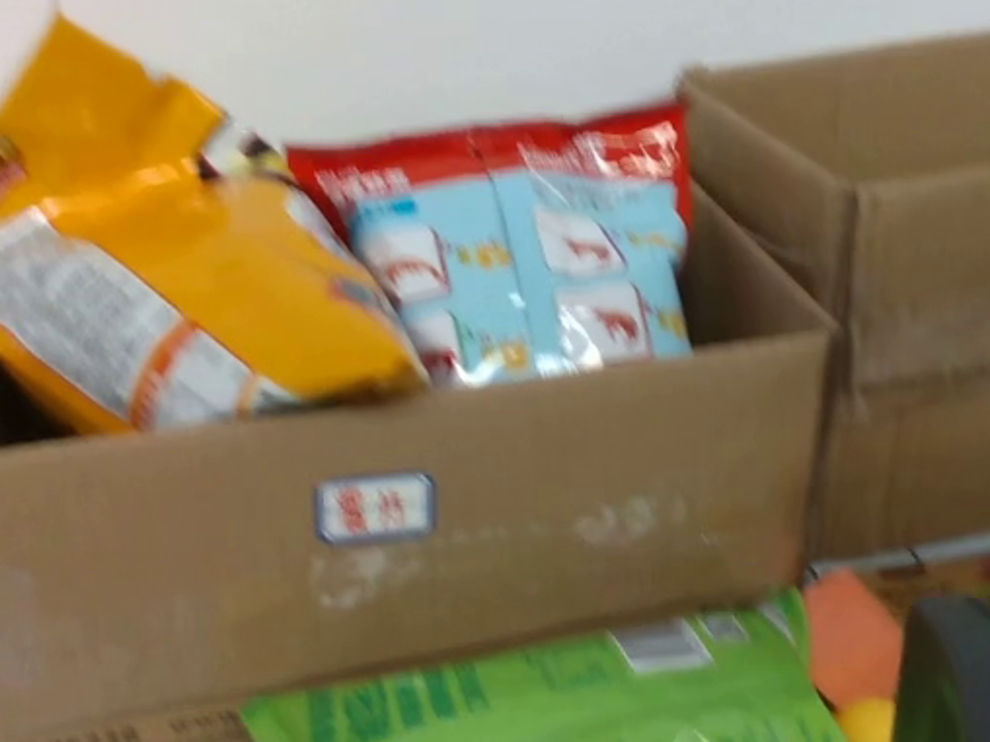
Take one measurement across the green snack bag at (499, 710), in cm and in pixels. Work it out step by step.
Real span ≈ 19.6 cm
Edges: (244, 710), (825, 710)
Apparent span = 825 - 244 = 581 px
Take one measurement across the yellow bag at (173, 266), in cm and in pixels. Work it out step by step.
Real span ≈ 11.3 cm
Edges: (37, 400), (264, 178)
Apparent span = sqrt((264 - 37)^2 + (400 - 178)^2) = 318 px
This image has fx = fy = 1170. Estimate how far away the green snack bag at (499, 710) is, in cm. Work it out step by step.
Depth = focal length * real span / apparent span = 1170 * 19.6 / 581 = 39.5 cm
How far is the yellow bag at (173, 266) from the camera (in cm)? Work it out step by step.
Depth = focal length * real span / apparent span = 1170 * 11.3 / 318 = 41.6 cm
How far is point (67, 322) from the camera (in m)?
0.387
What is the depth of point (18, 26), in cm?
51.0
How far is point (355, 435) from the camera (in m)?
0.371
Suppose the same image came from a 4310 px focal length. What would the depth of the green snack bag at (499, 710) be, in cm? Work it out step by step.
Depth = focal length * real span / apparent span = 4310 * 19.6 / 581 = 145.4 cm
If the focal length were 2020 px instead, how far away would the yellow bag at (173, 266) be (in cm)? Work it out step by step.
Depth = focal length * real span / apparent span = 2020 * 11.3 / 318 = 71.8 cm
